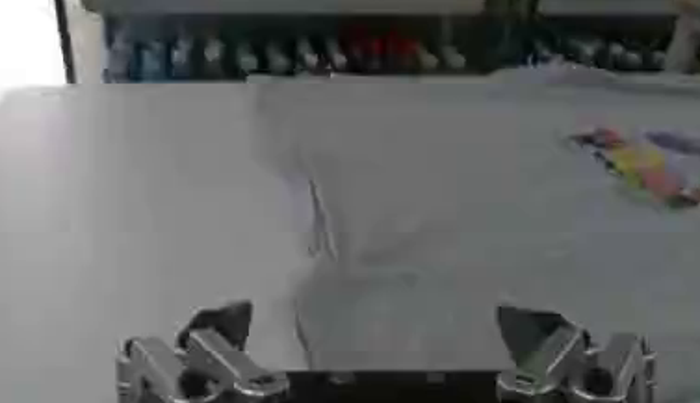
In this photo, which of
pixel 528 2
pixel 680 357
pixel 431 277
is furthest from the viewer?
pixel 528 2

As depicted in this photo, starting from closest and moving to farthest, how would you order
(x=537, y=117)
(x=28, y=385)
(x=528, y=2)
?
(x=28, y=385) → (x=537, y=117) → (x=528, y=2)

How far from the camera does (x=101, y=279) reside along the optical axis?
1.162 ft

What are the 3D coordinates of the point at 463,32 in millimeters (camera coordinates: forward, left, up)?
(1567, -292, 438)

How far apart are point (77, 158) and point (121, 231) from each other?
12.0cm

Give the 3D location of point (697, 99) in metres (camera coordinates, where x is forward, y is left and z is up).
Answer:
(0.674, -0.383, 0.113)

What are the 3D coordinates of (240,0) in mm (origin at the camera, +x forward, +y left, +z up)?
(1283, 235, 429)

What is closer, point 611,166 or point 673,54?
point 611,166

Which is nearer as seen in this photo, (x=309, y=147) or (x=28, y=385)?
(x=28, y=385)

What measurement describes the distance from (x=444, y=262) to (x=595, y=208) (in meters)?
0.14

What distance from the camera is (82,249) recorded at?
378 millimetres

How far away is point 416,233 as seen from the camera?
0.41 m

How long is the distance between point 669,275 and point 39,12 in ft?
6.30

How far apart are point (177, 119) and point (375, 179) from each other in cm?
20.4

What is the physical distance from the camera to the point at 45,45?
185.0cm

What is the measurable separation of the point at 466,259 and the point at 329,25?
126.3 centimetres

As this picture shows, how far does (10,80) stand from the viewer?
6.171ft

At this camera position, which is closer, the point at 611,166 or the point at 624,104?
the point at 611,166

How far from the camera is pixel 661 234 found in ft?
1.40

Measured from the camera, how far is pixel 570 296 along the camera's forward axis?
0.36 metres

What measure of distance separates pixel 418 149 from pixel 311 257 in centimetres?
18.1

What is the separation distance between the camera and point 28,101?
577 mm

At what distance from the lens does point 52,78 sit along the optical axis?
6.235 feet
